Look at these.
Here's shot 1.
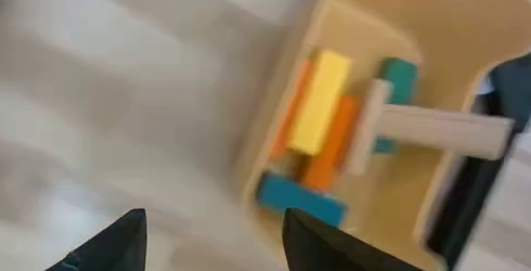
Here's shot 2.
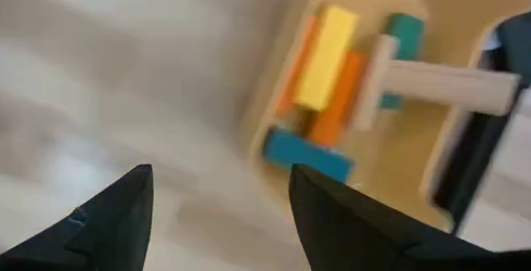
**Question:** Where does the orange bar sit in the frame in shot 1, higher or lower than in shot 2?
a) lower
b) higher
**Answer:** a

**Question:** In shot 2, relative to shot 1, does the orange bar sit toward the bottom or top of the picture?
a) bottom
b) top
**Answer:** b

